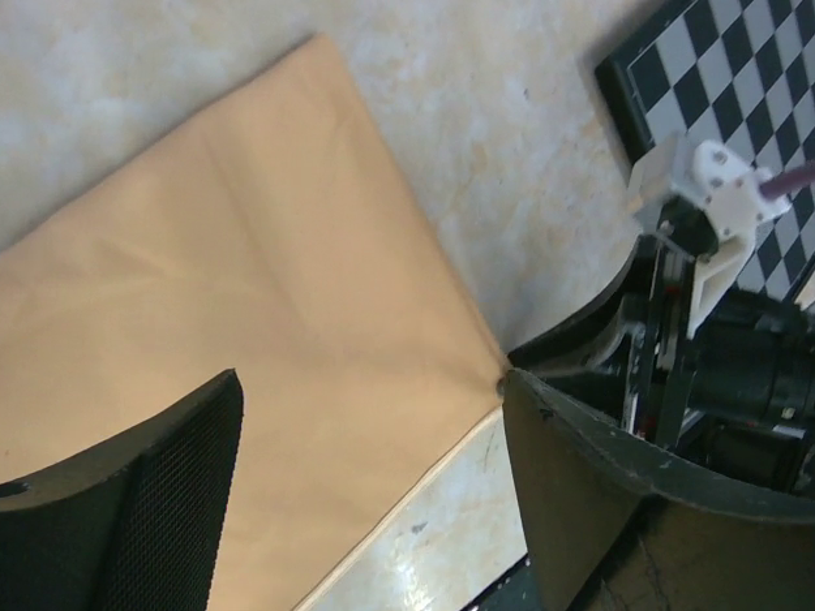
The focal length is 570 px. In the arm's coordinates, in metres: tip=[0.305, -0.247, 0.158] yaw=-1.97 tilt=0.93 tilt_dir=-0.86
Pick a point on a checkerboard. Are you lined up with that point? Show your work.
Checkerboard: pixel (730, 71)
Going straight down, the gripper lands at: (220, 333)
Error right in the image ≈ 0.388 m
Error up in the image ≈ 0.186 m
Image right, in the arm's axes = (cos(yaw), sin(yaw)) = (cos(-1.97), sin(-1.97)) = (-0.389, -0.921)
Image up, in the arm's axes = (-sin(yaw), cos(yaw)) = (0.921, -0.389)
Move = error right × image right + error up × image up = 0.388 × (-0.389, -0.921) + 0.186 × (0.921, -0.389) = (0.020, -0.430) m
New position = tip + move = (0.305, -0.247) + (0.020, -0.430) = (0.325, -0.677) m
Length of the move = √(0.020² + (-0.430)²) = 0.430 m
Lined up (within 0.02 m)? 0.430 ≥ 0.02, so no
